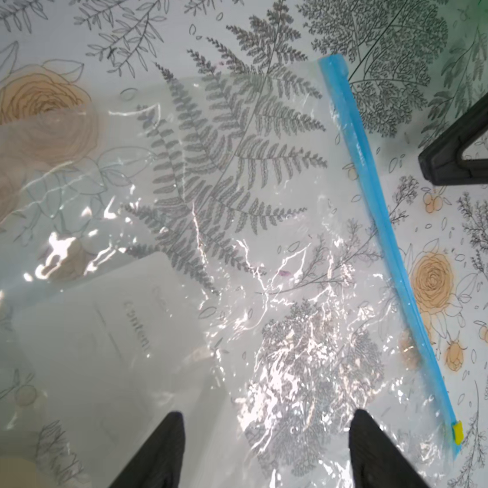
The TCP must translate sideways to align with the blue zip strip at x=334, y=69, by 0.043 m right.
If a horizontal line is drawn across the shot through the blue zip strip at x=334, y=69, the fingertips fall below it.
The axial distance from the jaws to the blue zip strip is 0.141 m.
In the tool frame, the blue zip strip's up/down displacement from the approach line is 0.103 m up.
